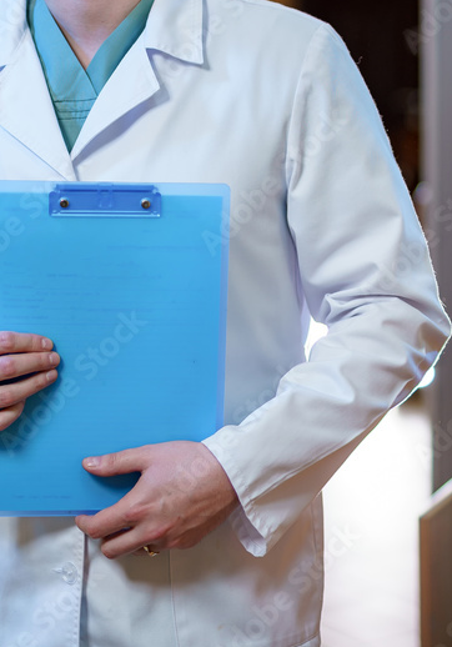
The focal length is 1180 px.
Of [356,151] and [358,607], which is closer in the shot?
[356,151]

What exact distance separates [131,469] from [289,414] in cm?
17

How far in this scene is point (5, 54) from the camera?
1318mm

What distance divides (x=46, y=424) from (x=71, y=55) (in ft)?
1.41

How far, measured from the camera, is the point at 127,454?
1179 millimetres

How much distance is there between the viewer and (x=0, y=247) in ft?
3.71

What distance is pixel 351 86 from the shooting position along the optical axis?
129cm

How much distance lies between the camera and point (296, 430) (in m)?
1.19

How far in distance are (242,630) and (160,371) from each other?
325 millimetres

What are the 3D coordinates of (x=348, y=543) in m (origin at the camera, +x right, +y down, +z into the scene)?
(0.37, 0.66, 3.67)

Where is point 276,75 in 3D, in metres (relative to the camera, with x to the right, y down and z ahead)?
(0.06, -0.27, 1.27)

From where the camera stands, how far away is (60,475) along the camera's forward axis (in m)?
1.21

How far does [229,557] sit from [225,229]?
384mm

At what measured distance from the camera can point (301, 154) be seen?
1255 millimetres

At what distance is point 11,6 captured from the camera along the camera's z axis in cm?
136

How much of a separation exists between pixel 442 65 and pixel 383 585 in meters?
1.50

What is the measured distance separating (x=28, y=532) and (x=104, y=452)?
18cm

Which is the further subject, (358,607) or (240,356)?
(358,607)

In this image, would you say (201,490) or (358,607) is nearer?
(201,490)

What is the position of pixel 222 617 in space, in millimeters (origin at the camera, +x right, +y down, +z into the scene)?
(-5, 318, 1310)

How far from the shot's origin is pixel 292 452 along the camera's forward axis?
47.1 inches
